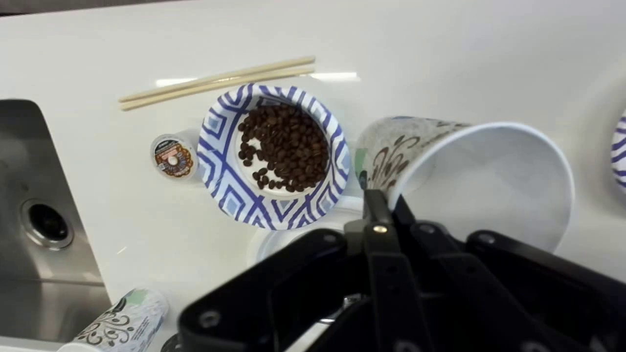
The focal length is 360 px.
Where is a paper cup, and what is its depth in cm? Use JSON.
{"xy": [481, 177], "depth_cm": 21.4}
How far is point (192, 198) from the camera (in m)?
0.424
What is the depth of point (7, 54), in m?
0.391
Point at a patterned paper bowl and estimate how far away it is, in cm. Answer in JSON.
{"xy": [275, 209], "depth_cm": 38.1}
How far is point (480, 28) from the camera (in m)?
0.306
